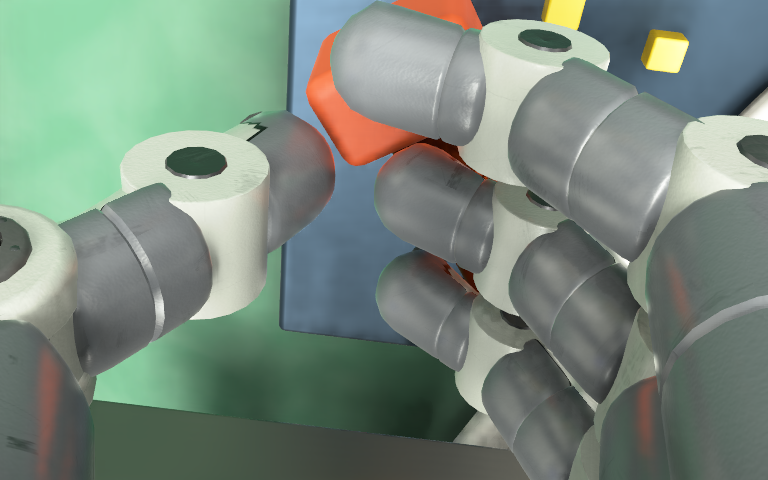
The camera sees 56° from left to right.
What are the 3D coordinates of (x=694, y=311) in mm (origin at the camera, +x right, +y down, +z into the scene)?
(31, 7, 73)

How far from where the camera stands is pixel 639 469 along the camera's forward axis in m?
0.091

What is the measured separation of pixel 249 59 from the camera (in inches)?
9.32

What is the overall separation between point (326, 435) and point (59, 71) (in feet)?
0.496

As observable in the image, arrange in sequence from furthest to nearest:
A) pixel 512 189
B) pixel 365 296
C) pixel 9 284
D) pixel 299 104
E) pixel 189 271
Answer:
pixel 365 296 → pixel 299 104 → pixel 512 189 → pixel 189 271 → pixel 9 284

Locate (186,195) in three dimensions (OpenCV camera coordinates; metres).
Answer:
(-0.033, -0.007, 0.120)

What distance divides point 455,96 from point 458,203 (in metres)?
0.028

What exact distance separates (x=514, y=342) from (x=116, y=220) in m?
0.081

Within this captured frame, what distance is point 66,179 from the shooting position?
268 millimetres

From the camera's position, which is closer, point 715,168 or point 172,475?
point 715,168

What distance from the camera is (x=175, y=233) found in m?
0.116

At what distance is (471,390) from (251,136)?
7.2cm

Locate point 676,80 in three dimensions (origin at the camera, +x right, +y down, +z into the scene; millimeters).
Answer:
(90, -49, 224)

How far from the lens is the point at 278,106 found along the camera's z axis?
246mm

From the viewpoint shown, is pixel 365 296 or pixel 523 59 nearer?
pixel 523 59

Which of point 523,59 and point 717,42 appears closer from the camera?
point 523,59

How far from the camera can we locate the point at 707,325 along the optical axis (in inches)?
2.78

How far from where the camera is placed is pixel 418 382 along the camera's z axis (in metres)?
0.319

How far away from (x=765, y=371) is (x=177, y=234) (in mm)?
86

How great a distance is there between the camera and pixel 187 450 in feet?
0.766

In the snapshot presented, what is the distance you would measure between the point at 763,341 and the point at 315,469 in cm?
19.0

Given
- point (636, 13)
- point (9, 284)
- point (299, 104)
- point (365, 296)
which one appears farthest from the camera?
point (365, 296)

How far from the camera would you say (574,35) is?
122 millimetres
